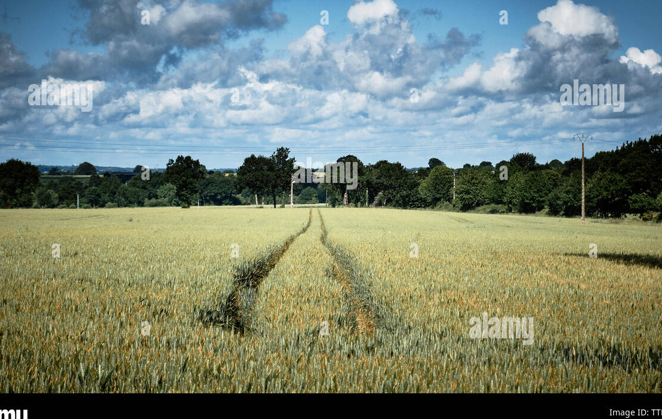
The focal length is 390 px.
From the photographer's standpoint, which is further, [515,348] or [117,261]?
[117,261]

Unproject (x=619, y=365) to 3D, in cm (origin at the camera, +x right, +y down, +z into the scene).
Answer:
(396, 214, 542)

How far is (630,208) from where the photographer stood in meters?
73.1

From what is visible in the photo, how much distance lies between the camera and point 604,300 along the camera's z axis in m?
9.74

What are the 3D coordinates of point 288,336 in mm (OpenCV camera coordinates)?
(-721, 2116, 6484)

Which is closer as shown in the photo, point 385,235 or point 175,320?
point 175,320

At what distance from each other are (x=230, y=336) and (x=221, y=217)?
173 feet

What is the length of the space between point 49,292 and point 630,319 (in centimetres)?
1266

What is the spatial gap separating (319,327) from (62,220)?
52.7m

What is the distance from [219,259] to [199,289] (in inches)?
228

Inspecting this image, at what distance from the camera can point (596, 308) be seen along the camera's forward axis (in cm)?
893

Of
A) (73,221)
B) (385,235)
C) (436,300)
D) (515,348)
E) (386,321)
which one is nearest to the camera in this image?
(515,348)

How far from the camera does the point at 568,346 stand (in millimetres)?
6186

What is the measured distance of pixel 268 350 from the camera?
226 inches

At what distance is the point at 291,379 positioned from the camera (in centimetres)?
477

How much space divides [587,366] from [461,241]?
20.7 meters

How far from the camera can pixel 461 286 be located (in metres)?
11.2

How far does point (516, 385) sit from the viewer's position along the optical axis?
181 inches

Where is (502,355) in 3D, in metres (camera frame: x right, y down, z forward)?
(2.47, 2.10, 5.64)

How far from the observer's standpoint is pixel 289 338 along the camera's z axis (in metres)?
6.44

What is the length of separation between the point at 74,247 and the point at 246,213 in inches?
2088

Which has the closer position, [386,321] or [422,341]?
[422,341]
